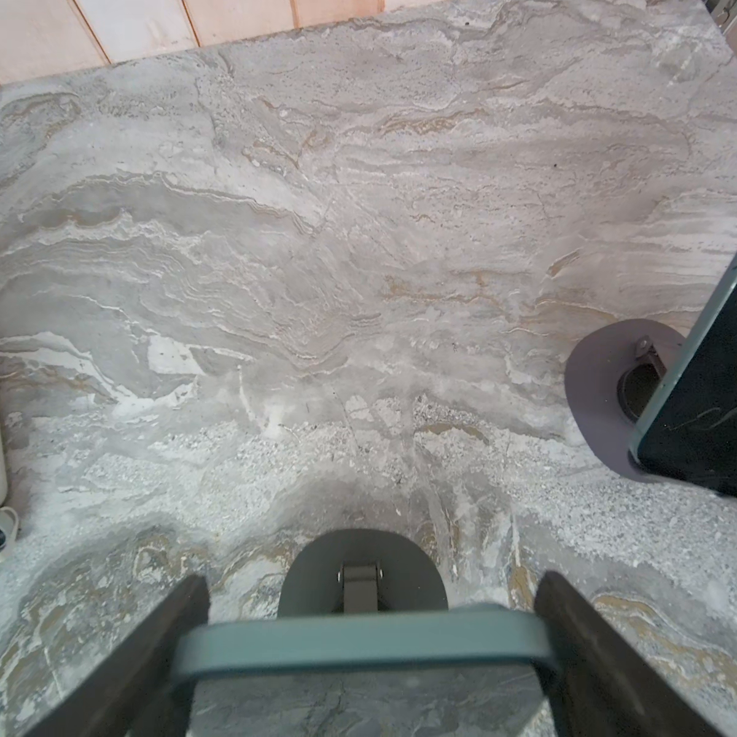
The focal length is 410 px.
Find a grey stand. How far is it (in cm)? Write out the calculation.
Position in the image: (631, 349)
Edges: (599, 458), (632, 319)
Size in pixels = sqrt((632 - 599)^2 + (458 - 319)^2) = 143 px
Real size ≈ 8.0 cm
Distance from the camera = focal length * real size / size in pixels = 410 * 8.0 / 143 = 22.9 cm
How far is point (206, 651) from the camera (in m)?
0.07
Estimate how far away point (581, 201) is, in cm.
26.3
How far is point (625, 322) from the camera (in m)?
0.24
